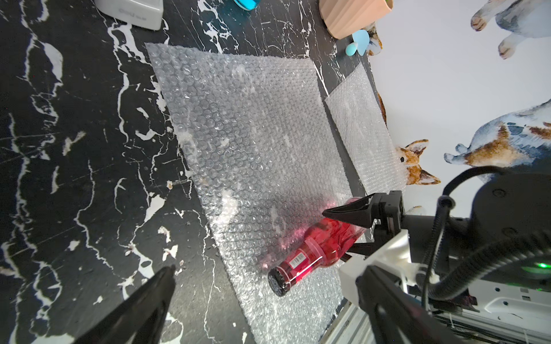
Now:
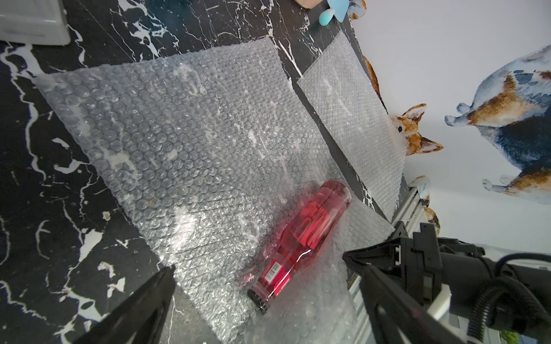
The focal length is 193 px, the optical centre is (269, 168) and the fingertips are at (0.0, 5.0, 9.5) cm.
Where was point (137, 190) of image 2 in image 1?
[195, 167]
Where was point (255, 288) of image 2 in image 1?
[279, 269]
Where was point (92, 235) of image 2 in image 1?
[157, 200]
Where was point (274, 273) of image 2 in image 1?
[298, 261]
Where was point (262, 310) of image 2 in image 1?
[282, 291]
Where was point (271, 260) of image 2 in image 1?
[296, 253]
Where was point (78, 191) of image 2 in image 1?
[151, 158]
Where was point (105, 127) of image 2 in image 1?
[179, 105]
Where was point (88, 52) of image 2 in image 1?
[171, 40]
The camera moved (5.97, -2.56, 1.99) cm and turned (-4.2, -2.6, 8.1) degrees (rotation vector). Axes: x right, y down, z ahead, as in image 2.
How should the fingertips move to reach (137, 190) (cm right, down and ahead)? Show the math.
Same point in image 1: (195, 167)
Lens distortion: small
Without the rotation = (195, 167) rotated by (4.2, 2.6, -8.1) degrees = (204, 163)
Shift in x = 204 − 137 = 67 px
Pixels from centre = 204 − 269 = -65 px
Depth = (focal length × move right − pixels from centre × move ahead) ÷ shift = (193 × 5.97 − (-65) × 1.99) ÷ 67 = (1152.21 − (-129.35)) ÷ 67 = 1281.56 ÷ 67 = 19.1 cm
Right of the camera = (x − centre x) × depth ÷ focal length = (137 − 269) × 19.1 ÷ 193 = -13.1 cm
Down from the camera = (y − centre y) × depth ÷ focal length = (190 − 168) × 19.1 ÷ 193 = 2.2 cm
From the fingertips = (right, down, depth) − fingertips = (-13.1, 2.2, 19.1) − (0.0, 5.0, 9.5) = (-13.1, -2.8, 9.6) cm
Between the fingers? no
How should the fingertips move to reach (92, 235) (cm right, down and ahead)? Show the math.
Same point in image 1: (157, 200)
Lens distortion: small
Without the rotation = (157, 200) rotated by (4.2, 2.6, -8.1) degrees = (174, 199)
Shift in x = 174 − 92 = 82 px
Pixels from centre = 174 − 269 = -95 px
Depth = (focal length × move right − pixels from centre × move ahead) ÷ shift = (193 × 5.97 − (-95) × 1.99) ÷ 82 = (1152.21 − (-189.05)) ÷ 82 = 1341.26 ÷ 82 = 16.4 cm
Right of the camera ≈ -15.0 cm
Down from the camera ≈ 5.3 cm
From the fingertips = (right, down, depth) − fingertips = (-15.0, 5.3, 16.4) − (0.0, 5.0, 9.5) = (-15.0, 0.3, 6.9) cm
Between the fingers? no
